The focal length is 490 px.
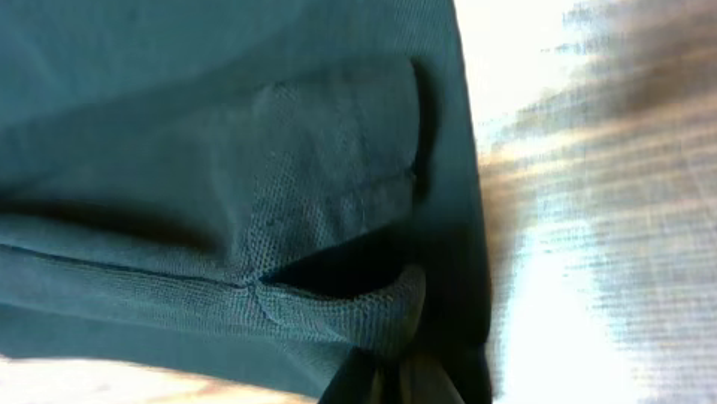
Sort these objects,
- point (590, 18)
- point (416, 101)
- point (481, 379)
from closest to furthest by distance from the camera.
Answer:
1. point (590, 18)
2. point (416, 101)
3. point (481, 379)

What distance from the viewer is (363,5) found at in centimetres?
12.4

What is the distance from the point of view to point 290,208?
0.155 m

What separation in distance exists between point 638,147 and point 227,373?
17.9 cm

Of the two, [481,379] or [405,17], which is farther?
[481,379]

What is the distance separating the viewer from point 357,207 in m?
0.146

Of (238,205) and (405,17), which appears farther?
(238,205)

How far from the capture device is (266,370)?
7.84 inches

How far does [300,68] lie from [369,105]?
24mm

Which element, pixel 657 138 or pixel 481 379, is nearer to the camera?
pixel 657 138

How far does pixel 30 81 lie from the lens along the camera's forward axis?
19.0 cm

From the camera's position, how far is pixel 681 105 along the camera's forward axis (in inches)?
4.06

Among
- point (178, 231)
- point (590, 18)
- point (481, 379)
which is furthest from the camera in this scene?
point (178, 231)

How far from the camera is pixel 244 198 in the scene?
164 mm

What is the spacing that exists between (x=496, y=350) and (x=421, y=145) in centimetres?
6.9

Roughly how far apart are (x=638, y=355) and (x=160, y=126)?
0.549 feet

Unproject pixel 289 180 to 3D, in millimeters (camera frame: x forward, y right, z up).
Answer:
(152, -21, 7)

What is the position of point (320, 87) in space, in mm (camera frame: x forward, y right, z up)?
(138, -11, 33)

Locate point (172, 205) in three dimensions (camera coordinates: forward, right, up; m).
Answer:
(0.184, -0.068, -0.001)

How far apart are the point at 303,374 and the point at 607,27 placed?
156 mm

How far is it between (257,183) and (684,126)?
0.120 m

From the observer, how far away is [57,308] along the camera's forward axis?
0.234 meters

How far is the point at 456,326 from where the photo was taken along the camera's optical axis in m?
0.151
